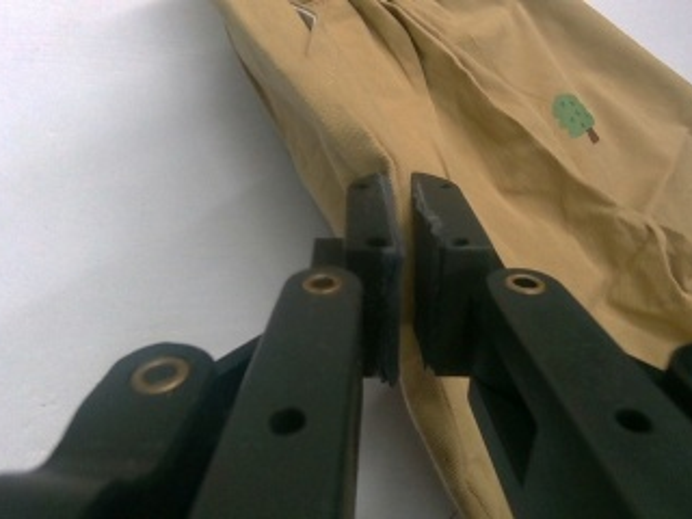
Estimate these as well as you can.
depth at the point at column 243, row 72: 20.5cm
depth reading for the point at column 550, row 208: 19.8cm
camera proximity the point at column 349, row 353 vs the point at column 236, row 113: the point at column 349, row 353
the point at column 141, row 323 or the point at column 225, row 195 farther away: the point at column 225, row 195
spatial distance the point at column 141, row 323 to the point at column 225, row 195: 5.5cm
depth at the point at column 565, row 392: 5.6cm
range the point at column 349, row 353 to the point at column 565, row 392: 2.8cm
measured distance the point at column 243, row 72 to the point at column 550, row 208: 14.5cm
